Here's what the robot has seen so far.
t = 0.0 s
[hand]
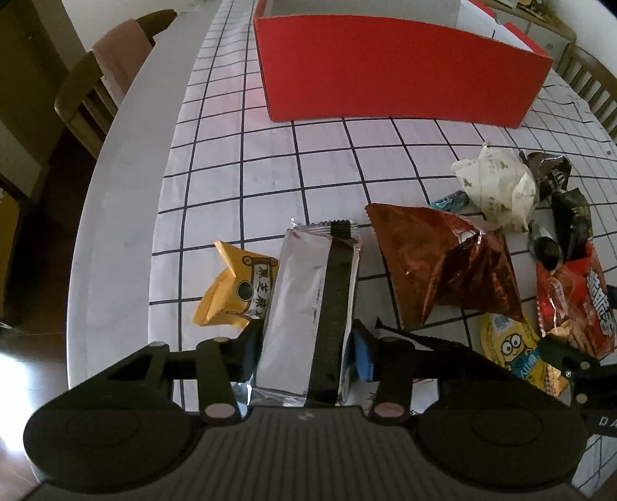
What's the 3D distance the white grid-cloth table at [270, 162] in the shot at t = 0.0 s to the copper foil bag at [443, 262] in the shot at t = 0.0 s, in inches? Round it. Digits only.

6

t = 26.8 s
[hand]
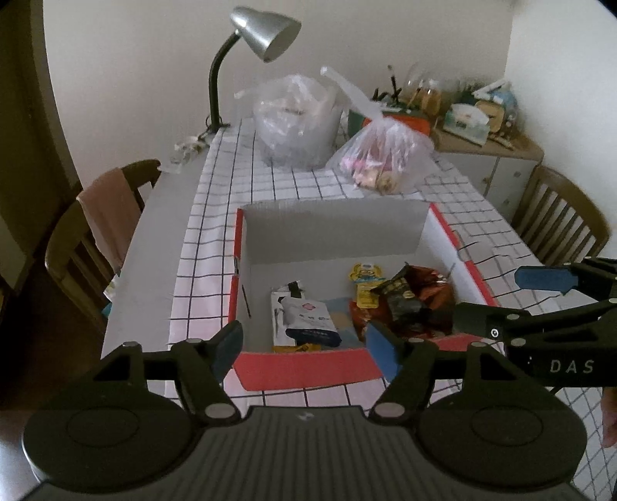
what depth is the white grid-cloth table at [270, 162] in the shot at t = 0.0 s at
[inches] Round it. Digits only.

9

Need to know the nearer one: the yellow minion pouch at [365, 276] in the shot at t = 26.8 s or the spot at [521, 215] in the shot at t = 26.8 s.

yellow minion pouch at [365, 276] in the shot at t = 26.8 s

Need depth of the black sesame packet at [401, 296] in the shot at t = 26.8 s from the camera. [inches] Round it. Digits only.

12

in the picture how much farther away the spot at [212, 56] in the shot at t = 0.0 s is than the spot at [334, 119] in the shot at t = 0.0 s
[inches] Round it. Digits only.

3

